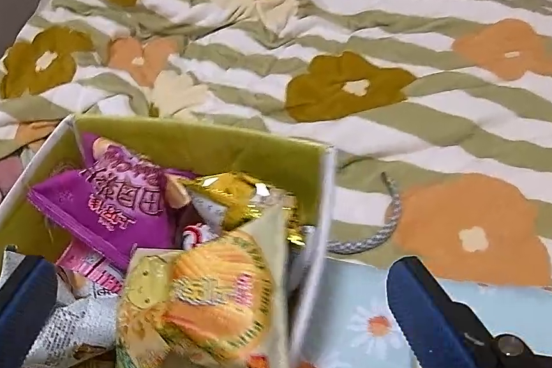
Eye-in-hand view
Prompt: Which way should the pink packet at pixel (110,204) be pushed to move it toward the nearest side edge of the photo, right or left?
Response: left

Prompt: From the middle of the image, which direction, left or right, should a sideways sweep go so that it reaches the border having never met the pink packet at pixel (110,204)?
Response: right

